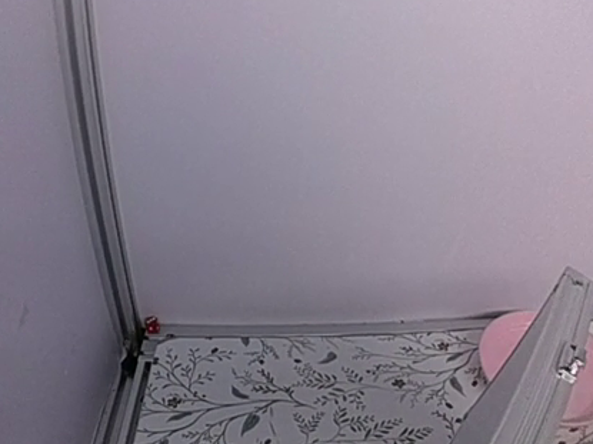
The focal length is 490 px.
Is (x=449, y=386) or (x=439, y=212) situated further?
(x=439, y=212)

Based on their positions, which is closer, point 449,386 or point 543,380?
point 543,380

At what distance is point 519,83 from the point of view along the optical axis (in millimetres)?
506

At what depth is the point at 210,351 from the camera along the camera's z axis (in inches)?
22.90

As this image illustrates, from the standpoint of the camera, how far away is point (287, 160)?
53.8cm

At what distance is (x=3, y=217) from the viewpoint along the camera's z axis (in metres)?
0.339

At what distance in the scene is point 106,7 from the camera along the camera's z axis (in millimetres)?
442

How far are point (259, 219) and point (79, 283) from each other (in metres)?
0.219

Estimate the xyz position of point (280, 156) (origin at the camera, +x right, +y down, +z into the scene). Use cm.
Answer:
(-1.7, -7.3, 53.5)

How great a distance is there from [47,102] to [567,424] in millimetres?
653

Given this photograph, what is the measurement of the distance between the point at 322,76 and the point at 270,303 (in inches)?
11.74

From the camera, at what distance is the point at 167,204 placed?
0.554 metres

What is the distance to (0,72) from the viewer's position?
326mm

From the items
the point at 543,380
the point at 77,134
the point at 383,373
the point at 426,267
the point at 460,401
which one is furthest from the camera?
the point at 426,267

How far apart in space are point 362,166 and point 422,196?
8.4 centimetres

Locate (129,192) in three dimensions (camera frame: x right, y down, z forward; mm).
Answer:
(-194, -36, 543)

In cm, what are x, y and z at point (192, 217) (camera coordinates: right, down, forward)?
(-12.3, -0.5, 56.5)

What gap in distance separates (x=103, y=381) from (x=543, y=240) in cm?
60.5

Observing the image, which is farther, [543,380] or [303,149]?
[303,149]

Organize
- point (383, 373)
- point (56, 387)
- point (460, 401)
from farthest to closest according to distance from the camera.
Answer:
1. point (383, 373)
2. point (460, 401)
3. point (56, 387)

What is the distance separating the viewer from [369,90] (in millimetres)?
505

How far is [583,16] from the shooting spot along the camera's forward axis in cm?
46.7

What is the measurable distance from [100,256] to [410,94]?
40.3 centimetres
